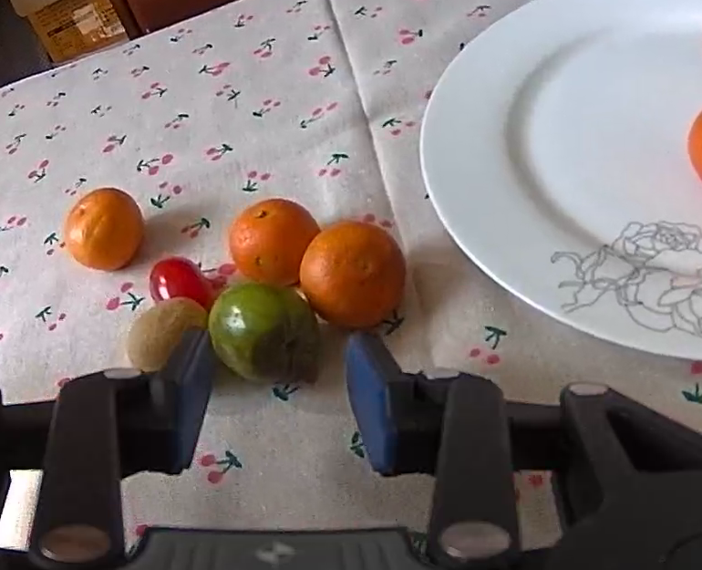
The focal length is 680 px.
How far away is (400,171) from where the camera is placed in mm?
246

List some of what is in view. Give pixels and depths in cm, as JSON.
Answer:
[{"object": "white plate", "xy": [556, 136], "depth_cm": 23.0}, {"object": "tabletop", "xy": [247, 81], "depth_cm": 32.4}]

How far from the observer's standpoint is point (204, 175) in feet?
0.91

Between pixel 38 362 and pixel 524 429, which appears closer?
pixel 524 429

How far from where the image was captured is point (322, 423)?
18.6 cm

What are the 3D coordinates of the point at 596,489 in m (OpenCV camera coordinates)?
(0.028, 0.024, 0.071)

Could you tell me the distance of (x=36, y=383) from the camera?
22.4cm

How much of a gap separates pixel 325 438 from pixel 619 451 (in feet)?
0.38

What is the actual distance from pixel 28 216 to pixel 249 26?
16.3 cm

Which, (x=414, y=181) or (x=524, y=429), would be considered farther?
(x=414, y=181)

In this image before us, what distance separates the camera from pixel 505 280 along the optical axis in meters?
0.18

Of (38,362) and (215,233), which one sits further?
(215,233)

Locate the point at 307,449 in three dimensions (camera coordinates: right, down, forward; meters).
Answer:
(-0.011, 0.045, 0.182)

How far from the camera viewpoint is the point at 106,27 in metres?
0.57

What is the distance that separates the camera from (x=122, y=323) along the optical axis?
0.23 meters

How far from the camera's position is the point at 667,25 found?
0.25m

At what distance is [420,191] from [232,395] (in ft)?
0.32

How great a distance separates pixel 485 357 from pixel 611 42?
0.509 ft
